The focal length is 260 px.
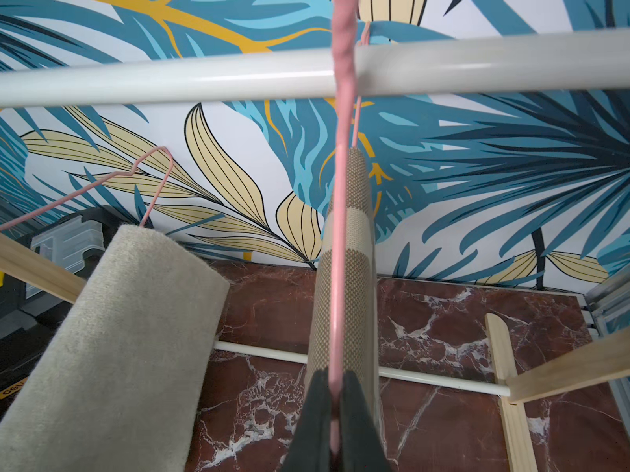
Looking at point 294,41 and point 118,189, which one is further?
point 118,189

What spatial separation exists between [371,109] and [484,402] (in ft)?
1.41

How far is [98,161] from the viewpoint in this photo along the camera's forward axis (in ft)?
1.52

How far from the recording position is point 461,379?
0.39m

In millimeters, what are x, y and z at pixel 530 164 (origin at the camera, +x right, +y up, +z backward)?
(262, 81, -302)

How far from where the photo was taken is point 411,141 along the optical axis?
315 millimetres

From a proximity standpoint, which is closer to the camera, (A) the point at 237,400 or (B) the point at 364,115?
(B) the point at 364,115

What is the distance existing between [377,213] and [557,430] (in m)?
0.38

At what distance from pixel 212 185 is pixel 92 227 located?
0.23 metres

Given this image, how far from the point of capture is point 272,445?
0.41 metres

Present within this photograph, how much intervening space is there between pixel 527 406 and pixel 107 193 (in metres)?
0.79

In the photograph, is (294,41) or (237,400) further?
(237,400)

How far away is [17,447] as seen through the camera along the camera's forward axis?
0.815 feet

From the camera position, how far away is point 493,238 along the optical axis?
406 mm

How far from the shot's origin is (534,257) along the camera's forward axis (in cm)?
41.8

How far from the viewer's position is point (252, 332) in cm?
51.6

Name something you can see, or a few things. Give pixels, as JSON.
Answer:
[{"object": "hanger", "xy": [340, 204]}]

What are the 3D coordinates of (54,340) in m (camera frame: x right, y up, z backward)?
(-0.261, -0.098, -0.288)
